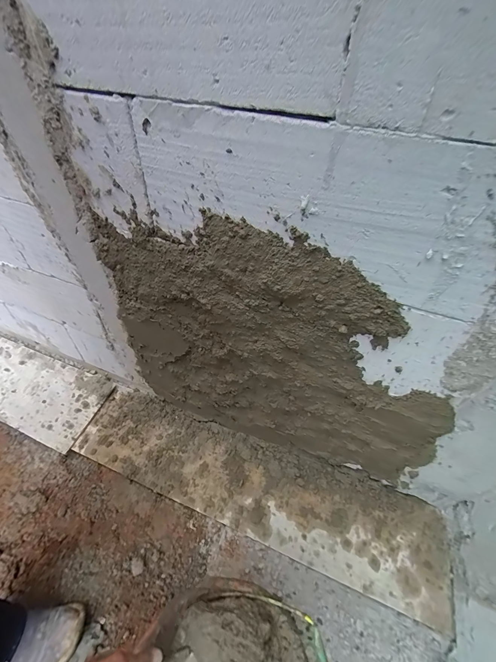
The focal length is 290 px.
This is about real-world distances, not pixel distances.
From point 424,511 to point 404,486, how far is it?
0.103 meters

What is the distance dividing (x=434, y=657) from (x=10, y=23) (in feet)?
4.439

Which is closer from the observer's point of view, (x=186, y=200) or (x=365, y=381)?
(x=186, y=200)

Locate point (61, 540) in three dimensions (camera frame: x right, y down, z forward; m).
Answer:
(-0.517, 0.583, 0.793)

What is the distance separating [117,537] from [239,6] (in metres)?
1.082

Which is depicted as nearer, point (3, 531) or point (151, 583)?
point (151, 583)

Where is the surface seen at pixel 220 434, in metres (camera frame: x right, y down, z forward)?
(-0.088, 0.328, 0.905)

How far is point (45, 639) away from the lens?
2.042 feet

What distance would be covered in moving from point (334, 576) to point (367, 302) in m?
0.671

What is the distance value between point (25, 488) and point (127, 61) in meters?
1.098

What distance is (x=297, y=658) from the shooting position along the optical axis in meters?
0.467

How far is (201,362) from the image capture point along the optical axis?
0.725 meters

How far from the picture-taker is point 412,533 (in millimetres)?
738

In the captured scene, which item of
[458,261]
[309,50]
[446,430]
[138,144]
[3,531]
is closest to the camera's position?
[309,50]

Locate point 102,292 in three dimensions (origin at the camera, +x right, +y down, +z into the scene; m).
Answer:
(-0.349, -0.094, 0.687)

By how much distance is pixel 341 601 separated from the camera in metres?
0.657

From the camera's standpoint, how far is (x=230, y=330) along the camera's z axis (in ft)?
1.936

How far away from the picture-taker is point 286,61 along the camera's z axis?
295 mm

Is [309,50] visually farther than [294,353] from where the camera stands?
No

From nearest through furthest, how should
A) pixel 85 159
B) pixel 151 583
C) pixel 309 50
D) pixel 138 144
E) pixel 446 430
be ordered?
pixel 309 50
pixel 138 144
pixel 85 159
pixel 446 430
pixel 151 583

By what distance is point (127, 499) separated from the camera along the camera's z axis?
0.839m

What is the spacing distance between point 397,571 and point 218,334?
0.711m

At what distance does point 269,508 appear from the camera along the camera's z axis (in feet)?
2.553
